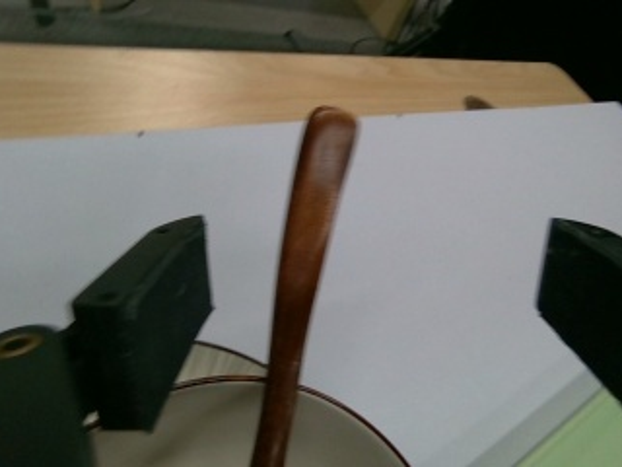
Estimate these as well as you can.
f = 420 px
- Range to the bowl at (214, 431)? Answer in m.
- 0.111 meters.
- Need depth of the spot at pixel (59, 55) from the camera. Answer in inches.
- 11.3 inches.
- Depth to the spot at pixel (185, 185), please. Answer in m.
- 0.239 meters.
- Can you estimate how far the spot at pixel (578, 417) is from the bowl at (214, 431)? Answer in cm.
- 22.2 centimeters.
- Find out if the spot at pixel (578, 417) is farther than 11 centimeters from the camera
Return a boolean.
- True
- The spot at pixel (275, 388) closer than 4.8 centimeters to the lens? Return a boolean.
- False
